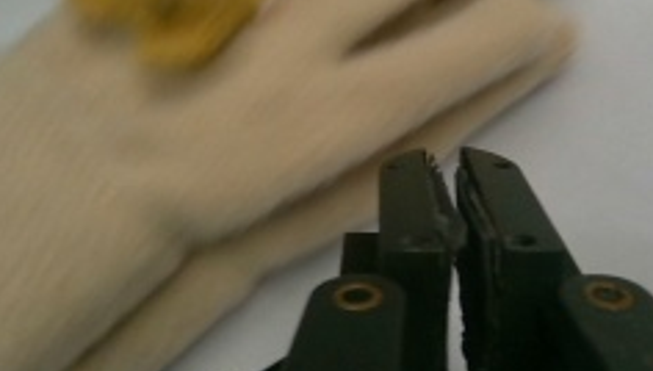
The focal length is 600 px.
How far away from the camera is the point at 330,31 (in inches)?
6.26

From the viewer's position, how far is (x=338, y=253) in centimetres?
15.8

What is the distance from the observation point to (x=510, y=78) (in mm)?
168

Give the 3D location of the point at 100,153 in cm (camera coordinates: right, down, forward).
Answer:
(-5.5, -0.8, 15.5)

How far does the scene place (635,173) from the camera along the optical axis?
0.152m

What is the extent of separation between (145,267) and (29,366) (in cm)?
3.2

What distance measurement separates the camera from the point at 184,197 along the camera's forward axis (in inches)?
5.74

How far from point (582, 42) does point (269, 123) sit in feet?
0.330

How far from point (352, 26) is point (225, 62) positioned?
0.035 m

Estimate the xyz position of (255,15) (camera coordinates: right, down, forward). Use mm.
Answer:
(-19, -46, 164)

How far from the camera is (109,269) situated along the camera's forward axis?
0.144 metres

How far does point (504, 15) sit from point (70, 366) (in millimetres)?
143

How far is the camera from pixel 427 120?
160 millimetres

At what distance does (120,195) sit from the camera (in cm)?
14.9

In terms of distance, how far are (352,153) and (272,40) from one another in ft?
0.124

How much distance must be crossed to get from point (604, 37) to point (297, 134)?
0.335 feet

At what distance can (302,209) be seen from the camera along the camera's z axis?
0.158 metres

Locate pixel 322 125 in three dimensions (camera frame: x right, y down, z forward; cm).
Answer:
(-0.1, -1.5, 14.9)
